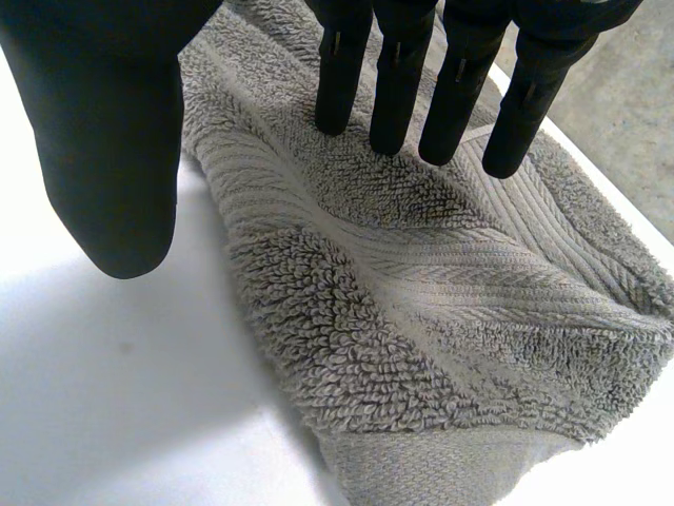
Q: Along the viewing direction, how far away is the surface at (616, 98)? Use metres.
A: Roughly 0.610 metres.
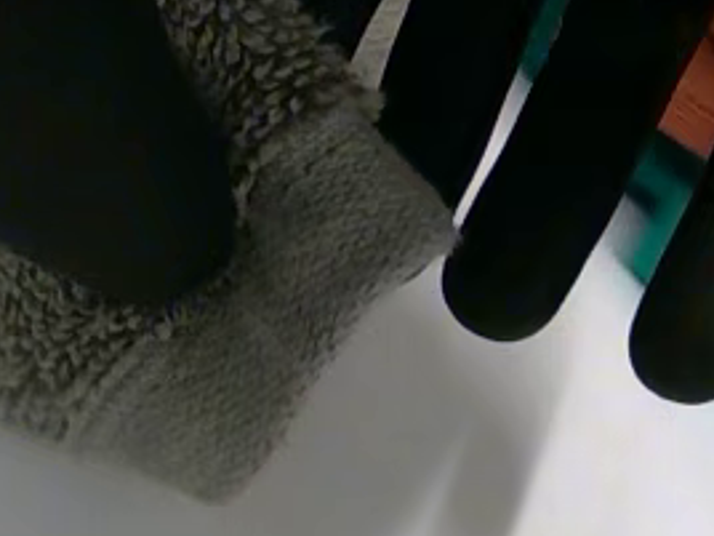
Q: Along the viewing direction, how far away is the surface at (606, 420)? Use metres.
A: Roughly 0.207 metres.
